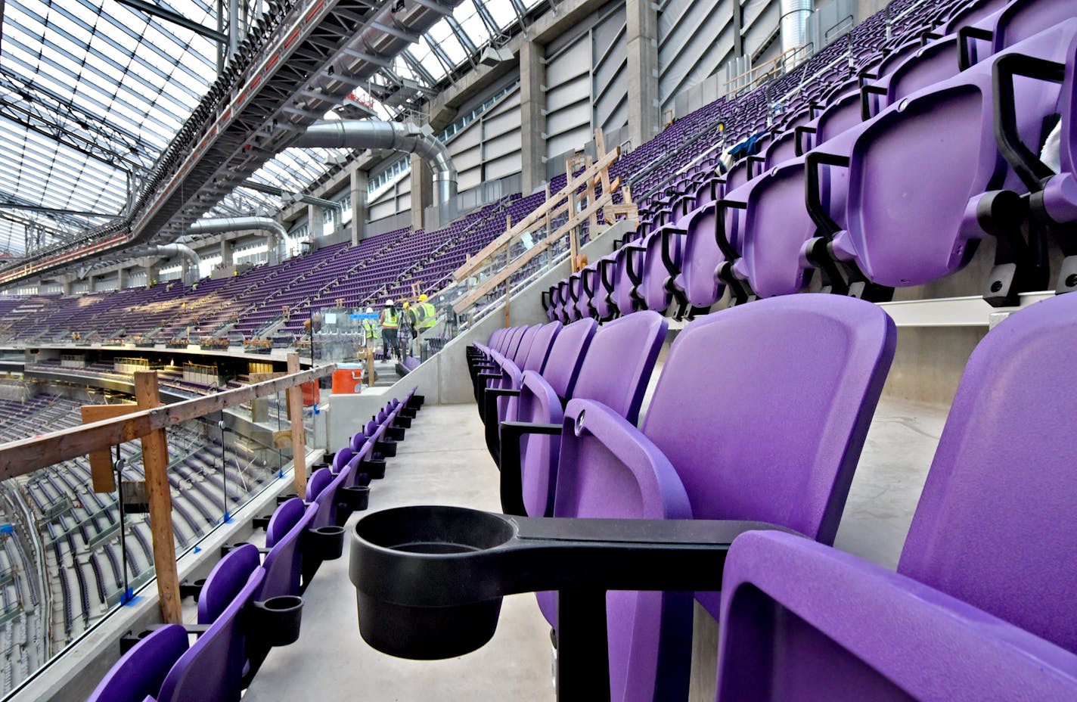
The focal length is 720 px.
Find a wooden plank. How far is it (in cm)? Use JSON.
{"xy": [159, 501], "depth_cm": 253.6}
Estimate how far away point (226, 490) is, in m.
3.398
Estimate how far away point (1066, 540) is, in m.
0.680
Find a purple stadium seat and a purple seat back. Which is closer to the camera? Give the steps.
Purple stadium seat: at (596, 381), depth: about 167.9 cm
Purple seat back: at (767, 431), depth: about 100.2 cm
Depths: 100.2 < 167.9
Closer to the camera: purple seat back
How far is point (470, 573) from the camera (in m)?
0.749
